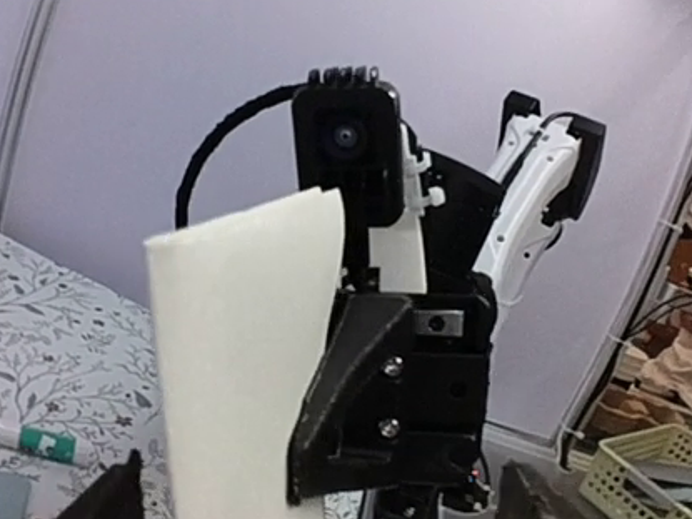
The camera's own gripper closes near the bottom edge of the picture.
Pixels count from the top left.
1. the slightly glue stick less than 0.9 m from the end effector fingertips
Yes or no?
yes
